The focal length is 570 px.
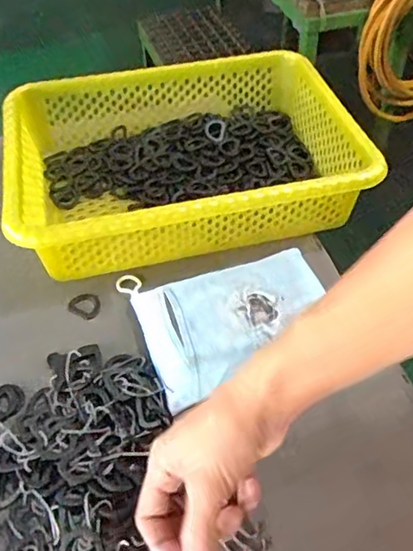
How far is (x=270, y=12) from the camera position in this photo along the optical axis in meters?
1.98

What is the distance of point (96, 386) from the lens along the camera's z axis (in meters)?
0.46

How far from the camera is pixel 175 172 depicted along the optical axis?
0.65 meters

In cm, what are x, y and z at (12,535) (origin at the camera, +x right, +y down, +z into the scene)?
(-12.9, 17.2, 40.8)

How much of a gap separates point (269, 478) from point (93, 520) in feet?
0.40

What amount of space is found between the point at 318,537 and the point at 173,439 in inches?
5.11

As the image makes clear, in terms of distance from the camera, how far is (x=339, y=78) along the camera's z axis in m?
1.37

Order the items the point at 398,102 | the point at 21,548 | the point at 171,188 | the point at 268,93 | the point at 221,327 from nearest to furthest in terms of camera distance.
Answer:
the point at 21,548
the point at 221,327
the point at 171,188
the point at 268,93
the point at 398,102

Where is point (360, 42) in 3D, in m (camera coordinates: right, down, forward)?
(0.371, -0.560, 1.319)

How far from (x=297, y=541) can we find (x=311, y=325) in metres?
0.16

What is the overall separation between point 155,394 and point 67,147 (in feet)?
1.17

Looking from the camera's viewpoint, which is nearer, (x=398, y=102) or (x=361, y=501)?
(x=361, y=501)

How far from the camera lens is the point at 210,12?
6.124 feet

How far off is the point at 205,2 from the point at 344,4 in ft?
2.39

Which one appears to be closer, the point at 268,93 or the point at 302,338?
the point at 302,338

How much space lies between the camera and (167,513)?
36.2cm

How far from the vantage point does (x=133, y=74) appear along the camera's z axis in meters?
0.65

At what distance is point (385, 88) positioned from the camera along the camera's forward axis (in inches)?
56.62

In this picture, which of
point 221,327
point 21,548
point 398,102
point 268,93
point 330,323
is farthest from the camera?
point 398,102

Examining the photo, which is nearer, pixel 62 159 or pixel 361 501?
pixel 361 501

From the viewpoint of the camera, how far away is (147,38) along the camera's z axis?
181.5 centimetres

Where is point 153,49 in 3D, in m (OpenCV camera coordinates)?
(-0.178, -0.756, 1.849)

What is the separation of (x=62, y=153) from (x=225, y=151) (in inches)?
7.69
